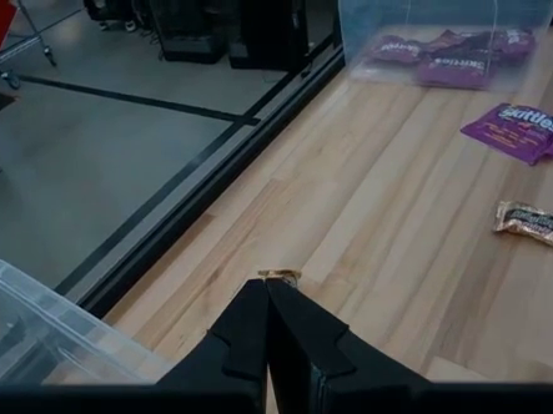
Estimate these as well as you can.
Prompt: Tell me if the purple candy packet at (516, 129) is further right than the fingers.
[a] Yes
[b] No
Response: [a] Yes

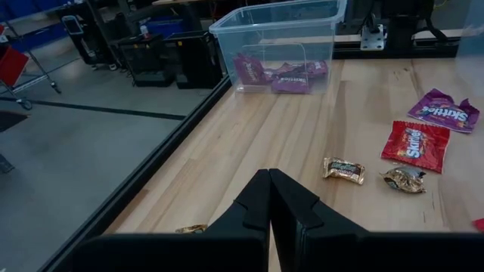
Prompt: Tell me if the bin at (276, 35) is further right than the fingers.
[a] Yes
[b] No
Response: [a] Yes

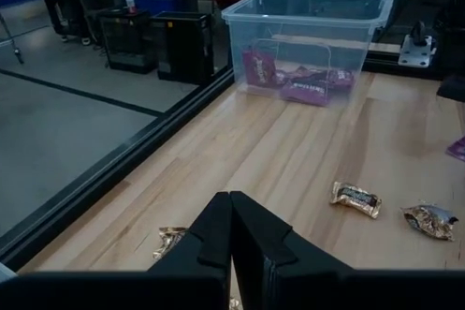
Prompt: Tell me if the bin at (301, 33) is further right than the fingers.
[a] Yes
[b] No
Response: [a] Yes

